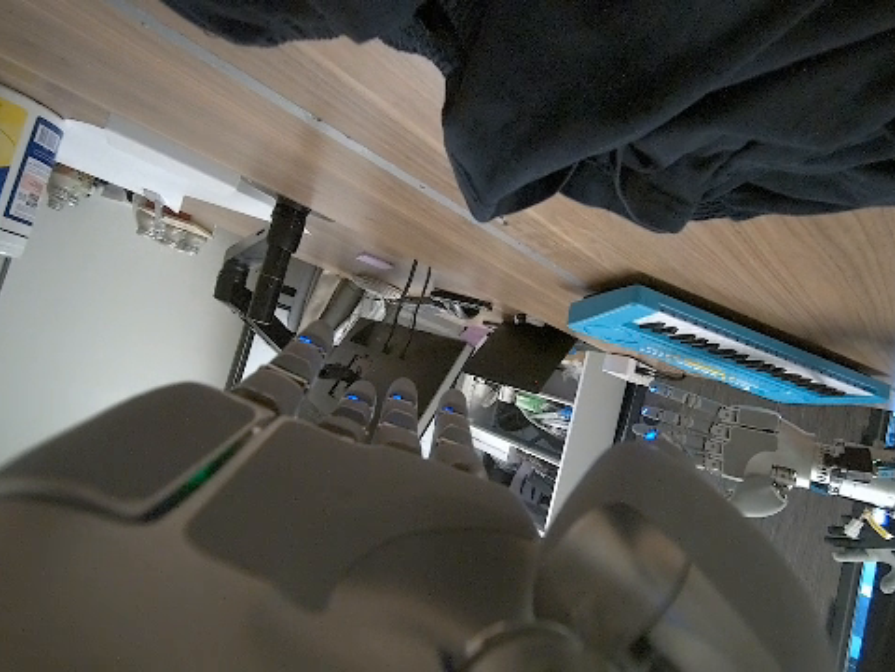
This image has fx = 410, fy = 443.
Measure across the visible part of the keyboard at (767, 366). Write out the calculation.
True size ~ 43.7 cm
Opposite edges: (583, 300), (871, 403)
Size in pixels = sqrt((871 - 583)**2 + (403 - 300)**2) = 306 px
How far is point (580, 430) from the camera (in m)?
2.13
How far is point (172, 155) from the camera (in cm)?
51.3
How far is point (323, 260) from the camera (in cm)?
117.8
